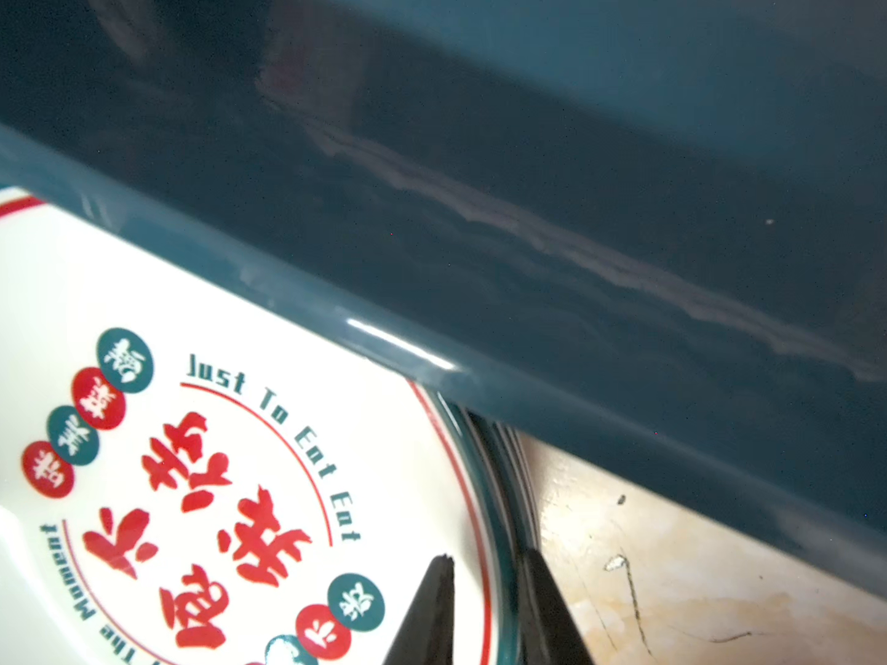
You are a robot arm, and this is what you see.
Distance from the claw tips to the top plate at (x=190, y=493) is estimated at 9.1 centimetres.
